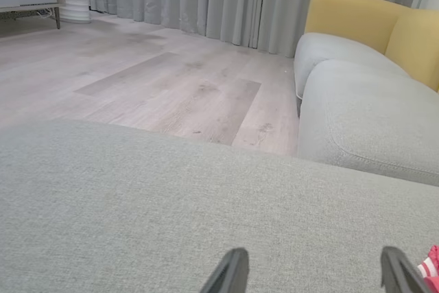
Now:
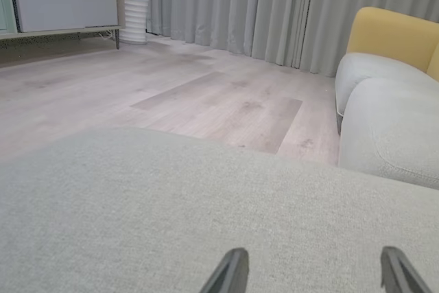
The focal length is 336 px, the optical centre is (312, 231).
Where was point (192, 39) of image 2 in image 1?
[141, 17]
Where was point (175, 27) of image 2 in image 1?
[122, 4]
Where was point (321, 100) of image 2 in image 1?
[280, 82]
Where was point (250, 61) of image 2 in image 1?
[205, 41]
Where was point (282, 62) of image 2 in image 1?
[239, 42]
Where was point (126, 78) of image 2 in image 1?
[69, 61]
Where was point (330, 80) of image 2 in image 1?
[289, 61]
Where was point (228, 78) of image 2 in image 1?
[181, 60]
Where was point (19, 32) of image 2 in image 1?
out of view
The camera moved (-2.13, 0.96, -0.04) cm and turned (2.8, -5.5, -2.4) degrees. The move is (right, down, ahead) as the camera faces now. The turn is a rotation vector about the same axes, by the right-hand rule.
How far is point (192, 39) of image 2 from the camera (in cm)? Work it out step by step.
Match in image 1: (141, 17)
Lens distortion: too large to triangulate
Estimated depth ≈ 344.5 cm
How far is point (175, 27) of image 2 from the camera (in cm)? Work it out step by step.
Match in image 1: (122, 4)
Lens distortion: too large to triangulate
Estimated depth ≈ 339.7 cm
